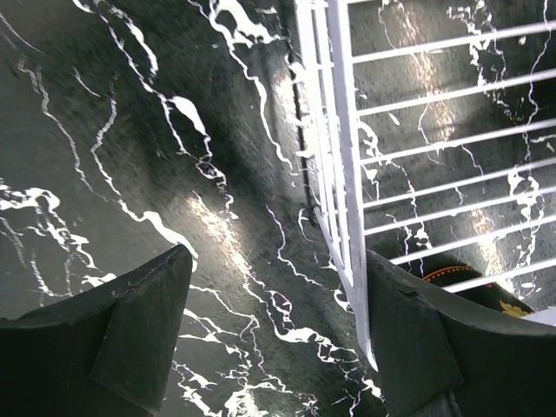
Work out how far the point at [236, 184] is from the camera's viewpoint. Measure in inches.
About 8.7 inches
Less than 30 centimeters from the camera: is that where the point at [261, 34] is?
Yes
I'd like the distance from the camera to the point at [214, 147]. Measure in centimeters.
About 20.9 centimeters
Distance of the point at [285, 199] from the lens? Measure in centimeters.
About 23.2 centimeters
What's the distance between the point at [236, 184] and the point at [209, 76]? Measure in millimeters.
About 67 millimeters
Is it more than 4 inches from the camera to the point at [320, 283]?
Yes
